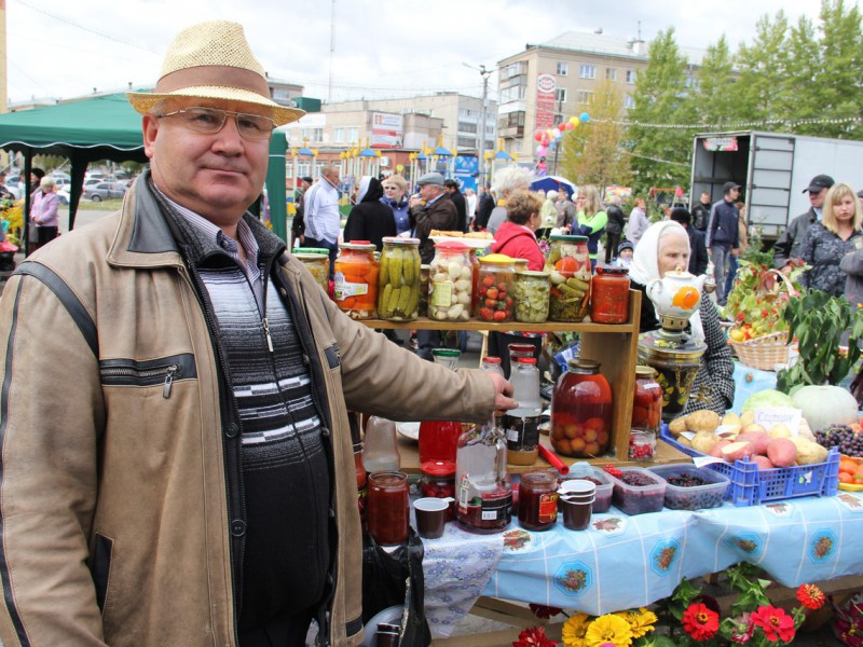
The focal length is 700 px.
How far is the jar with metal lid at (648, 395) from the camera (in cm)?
267.4
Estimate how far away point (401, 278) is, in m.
2.318
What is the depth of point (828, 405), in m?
3.082
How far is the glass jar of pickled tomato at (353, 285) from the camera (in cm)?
230.3
